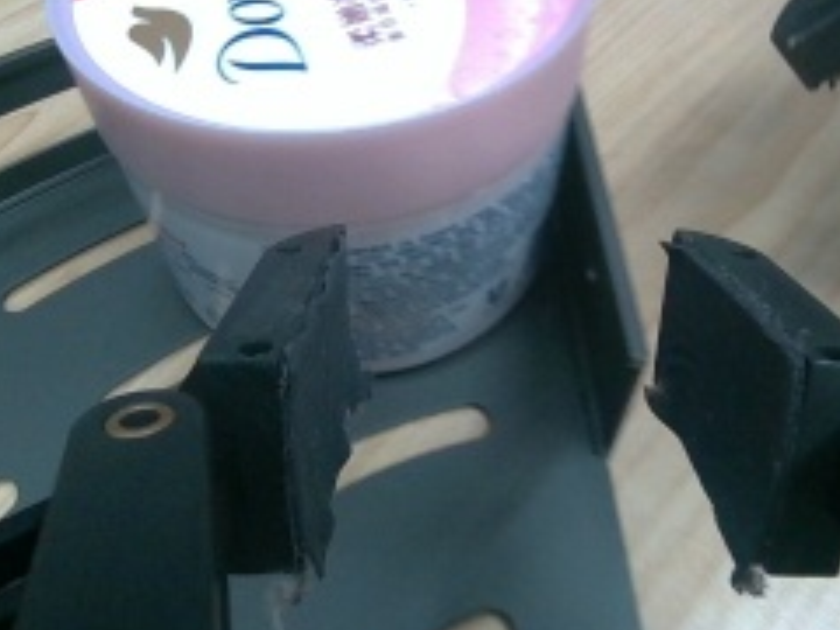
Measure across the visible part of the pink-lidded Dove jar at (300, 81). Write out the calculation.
Real size ≈ 8.9 cm
Edge pixels: (54, 26), (563, 141)
Apparent size = sqrt((563 - 54)^2 + (141 - 26)^2) = 522 px
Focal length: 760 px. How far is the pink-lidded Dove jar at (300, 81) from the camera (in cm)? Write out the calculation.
Depth = focal length * real size / apparent size = 760 * 8.9 / 522 = 13.0 cm
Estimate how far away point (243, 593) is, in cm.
12.6
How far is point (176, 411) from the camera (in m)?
0.072
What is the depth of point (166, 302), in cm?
17.6
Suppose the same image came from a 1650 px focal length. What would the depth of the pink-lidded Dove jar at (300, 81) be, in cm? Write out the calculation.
Depth = focal length * real size / apparent size = 1650 * 8.9 / 522 = 28.1 cm
